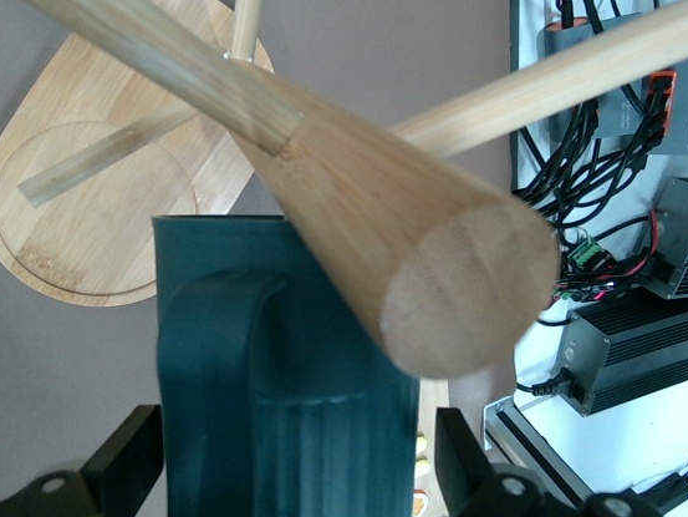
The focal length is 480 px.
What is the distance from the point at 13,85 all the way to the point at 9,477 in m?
0.31

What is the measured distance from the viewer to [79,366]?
1.171 ft

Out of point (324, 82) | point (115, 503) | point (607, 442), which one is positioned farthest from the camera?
point (607, 442)

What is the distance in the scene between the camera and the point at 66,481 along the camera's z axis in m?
0.11

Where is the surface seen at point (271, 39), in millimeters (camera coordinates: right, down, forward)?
(-46, -140, 305)

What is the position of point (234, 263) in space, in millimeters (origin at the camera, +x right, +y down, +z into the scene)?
(-23, 1, 102)

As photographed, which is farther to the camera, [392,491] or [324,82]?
[324,82]

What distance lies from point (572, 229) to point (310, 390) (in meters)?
0.46

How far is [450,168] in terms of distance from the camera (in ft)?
0.20

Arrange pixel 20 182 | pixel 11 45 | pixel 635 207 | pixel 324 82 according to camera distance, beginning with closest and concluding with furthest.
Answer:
pixel 11 45 → pixel 20 182 → pixel 324 82 → pixel 635 207

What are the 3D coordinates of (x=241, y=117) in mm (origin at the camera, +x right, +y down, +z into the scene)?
(-17, -24, 81)

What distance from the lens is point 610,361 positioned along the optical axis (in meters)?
0.53

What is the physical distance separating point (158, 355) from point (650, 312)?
1.921 ft

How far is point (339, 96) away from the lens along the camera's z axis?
0.34 metres

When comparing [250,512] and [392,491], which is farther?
[392,491]

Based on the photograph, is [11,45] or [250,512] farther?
[11,45]

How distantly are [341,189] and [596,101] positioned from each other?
37.7cm

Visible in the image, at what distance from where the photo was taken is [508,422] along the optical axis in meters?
0.56

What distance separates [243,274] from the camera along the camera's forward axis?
0.321 feet

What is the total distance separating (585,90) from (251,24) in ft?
0.43

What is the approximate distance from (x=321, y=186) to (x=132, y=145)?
0.14 metres

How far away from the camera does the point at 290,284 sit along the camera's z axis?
0.10 meters

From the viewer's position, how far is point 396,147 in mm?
68
